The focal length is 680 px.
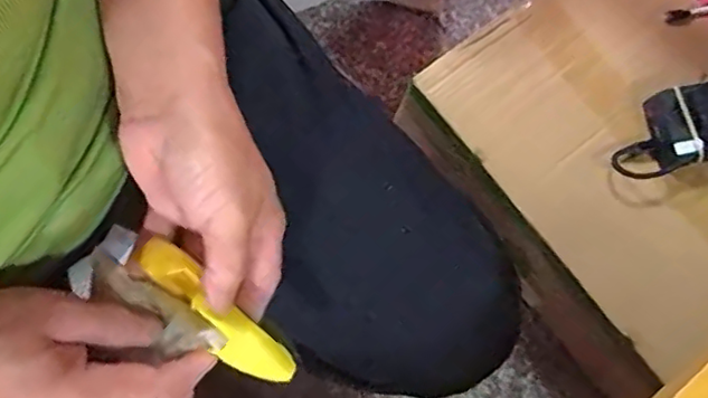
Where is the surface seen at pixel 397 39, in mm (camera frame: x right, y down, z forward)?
(54, -201, 857)

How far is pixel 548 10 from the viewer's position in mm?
684

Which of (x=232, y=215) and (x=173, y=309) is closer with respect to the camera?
(x=232, y=215)

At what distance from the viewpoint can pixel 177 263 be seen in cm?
34.2

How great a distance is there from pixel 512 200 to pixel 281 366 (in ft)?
1.25

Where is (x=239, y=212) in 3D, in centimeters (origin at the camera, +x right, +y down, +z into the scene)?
(-5.1, 0.6, 30.0)

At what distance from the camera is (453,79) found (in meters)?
0.68

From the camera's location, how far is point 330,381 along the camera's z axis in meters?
0.80

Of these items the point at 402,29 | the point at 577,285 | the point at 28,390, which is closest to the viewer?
the point at 28,390

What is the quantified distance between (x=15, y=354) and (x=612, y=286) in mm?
540

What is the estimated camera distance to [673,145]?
0.66 metres

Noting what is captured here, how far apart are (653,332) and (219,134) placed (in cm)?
51.0

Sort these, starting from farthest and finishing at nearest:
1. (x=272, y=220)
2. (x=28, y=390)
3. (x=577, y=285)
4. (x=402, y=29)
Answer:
(x=402, y=29), (x=577, y=285), (x=272, y=220), (x=28, y=390)

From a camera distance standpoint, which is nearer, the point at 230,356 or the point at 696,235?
the point at 230,356

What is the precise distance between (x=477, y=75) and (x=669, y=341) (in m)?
0.30

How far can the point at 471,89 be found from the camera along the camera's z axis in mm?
680

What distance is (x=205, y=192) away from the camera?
0.29m

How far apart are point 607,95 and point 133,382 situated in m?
0.55

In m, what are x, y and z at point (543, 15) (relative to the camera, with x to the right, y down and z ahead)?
(0.186, -0.183, 0.683)

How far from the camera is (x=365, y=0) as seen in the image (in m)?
0.86

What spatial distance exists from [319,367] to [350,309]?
0.13 metres

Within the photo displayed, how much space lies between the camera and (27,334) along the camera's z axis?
28.6 cm

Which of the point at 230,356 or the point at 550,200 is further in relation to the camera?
the point at 550,200
